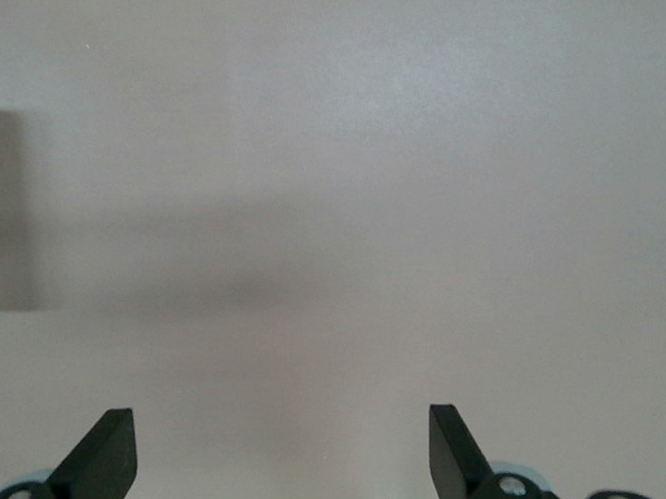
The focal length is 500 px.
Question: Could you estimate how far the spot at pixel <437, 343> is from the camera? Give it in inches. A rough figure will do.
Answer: 26 inches

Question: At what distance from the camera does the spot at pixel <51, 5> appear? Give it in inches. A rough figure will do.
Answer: 22 inches

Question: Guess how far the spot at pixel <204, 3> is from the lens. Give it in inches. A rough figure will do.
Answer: 22 inches

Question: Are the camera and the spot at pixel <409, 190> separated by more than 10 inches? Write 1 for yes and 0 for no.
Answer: 1

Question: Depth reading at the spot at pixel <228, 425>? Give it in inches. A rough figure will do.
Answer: 27 inches

